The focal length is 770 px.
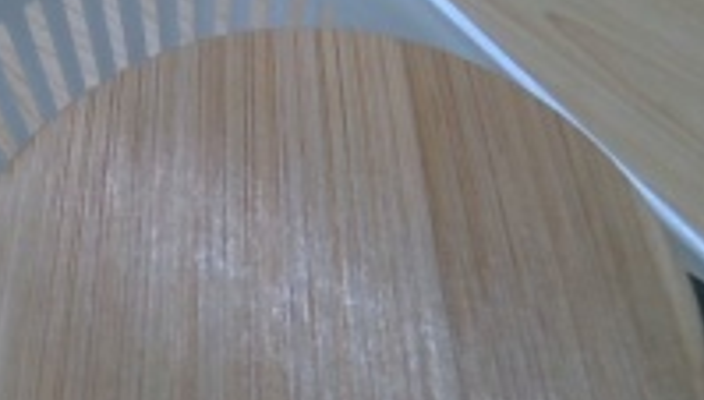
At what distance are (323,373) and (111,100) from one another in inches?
1.47

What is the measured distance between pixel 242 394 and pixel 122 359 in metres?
0.011

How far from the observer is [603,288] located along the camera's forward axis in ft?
0.250

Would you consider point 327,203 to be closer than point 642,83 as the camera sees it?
Yes

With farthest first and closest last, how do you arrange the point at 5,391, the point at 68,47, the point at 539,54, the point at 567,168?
the point at 539,54, the point at 68,47, the point at 567,168, the point at 5,391

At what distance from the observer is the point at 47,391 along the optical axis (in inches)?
2.44

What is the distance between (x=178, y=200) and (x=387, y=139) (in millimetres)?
23

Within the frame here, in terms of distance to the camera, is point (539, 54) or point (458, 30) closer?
point (458, 30)

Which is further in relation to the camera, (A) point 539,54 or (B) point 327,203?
(A) point 539,54

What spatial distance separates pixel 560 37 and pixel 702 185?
0.062 meters

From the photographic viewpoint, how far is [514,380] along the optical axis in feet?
0.228

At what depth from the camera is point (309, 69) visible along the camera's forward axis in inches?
3.38

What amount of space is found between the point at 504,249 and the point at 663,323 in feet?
0.050

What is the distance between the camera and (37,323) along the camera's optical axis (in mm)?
65

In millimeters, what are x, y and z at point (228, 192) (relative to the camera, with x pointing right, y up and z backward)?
(-12, 1, -75)

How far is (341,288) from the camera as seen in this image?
7.1 cm

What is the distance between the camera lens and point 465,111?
0.281 feet

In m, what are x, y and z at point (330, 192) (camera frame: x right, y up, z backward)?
(-0.002, 0.001, -0.077)

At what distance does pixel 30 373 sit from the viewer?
0.062 metres

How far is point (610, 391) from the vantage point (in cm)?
7.1

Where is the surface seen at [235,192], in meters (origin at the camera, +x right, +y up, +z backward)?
(-0.012, 0.001, -0.075)

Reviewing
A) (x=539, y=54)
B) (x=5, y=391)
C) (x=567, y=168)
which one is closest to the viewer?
(x=5, y=391)
